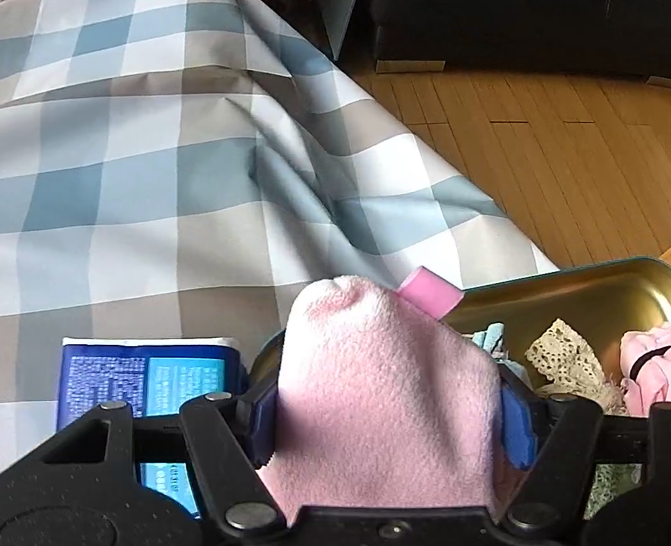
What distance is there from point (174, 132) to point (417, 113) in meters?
0.675

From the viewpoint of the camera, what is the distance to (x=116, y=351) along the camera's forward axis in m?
0.219

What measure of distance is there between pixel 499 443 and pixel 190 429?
7.7 cm

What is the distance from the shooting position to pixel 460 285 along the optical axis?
344 mm

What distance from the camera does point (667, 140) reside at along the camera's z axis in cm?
95.0

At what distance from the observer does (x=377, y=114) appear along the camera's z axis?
455 mm

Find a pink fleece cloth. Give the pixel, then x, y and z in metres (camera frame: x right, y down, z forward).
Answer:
(384, 390), at (0.012, 0.028, 0.114)

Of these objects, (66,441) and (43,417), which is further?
(43,417)

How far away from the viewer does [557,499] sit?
0.196ft

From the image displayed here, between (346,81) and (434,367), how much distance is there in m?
0.436

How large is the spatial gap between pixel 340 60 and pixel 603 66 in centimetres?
65.2

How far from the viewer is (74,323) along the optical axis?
28.4 cm

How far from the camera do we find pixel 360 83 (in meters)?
0.957

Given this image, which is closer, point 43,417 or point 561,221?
point 43,417

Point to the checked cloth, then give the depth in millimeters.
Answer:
[101, 151], 347 millimeters

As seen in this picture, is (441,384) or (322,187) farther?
(322,187)

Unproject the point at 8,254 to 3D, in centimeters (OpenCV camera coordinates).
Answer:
(-24.1, -1.2, 29.2)

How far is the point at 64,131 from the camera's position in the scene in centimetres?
34.1

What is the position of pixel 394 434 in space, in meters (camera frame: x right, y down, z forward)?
(0.013, 0.039, 0.110)
